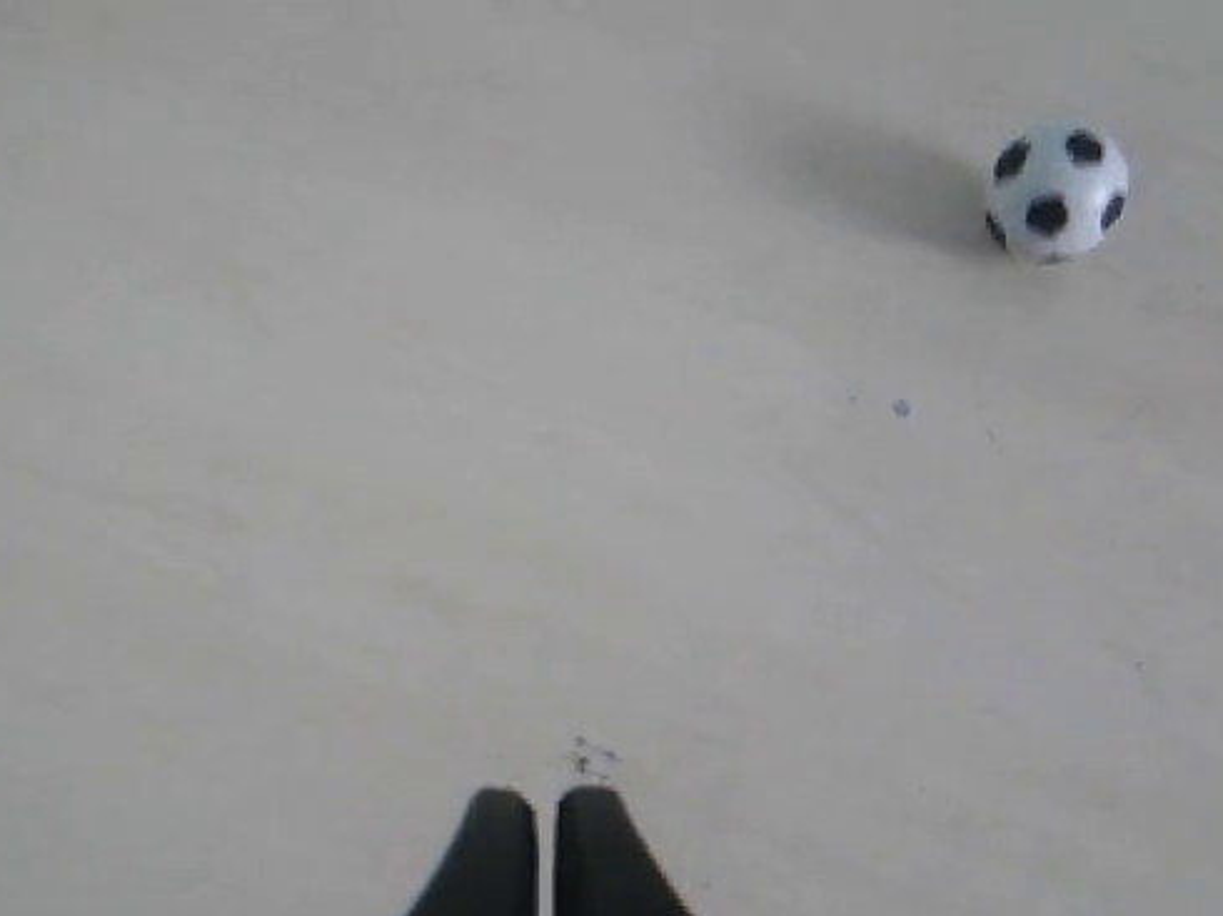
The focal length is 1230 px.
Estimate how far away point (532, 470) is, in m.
0.331
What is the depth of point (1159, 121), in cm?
37.0
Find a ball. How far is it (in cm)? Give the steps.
Position in the image: (1059, 190)
Edges: (1057, 121), (1057, 260)
Apparent size = 260 - 121 = 139 px
True size ~ 3.7 cm
Depth = focal length * true size / apparent size = 1230 * 3.7 / 139 = 32.7 cm
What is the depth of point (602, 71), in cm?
38.7
